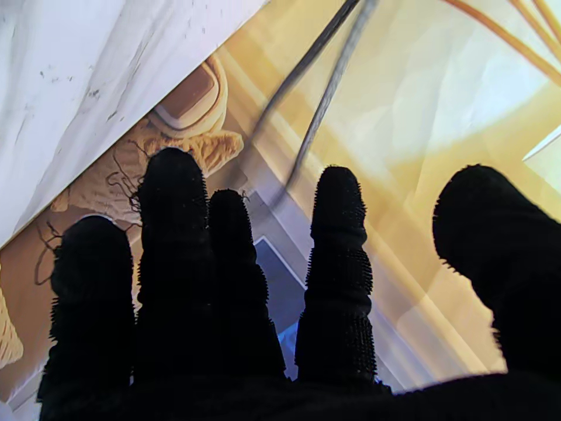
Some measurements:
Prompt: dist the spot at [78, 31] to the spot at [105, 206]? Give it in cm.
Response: 28.5

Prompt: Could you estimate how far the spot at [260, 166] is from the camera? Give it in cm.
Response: 45.7

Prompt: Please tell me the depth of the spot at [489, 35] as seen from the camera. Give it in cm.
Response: 45.1

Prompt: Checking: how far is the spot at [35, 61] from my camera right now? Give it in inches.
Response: 9.4

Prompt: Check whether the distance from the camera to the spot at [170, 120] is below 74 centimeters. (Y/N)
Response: Y

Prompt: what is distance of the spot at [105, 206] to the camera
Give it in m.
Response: 0.472

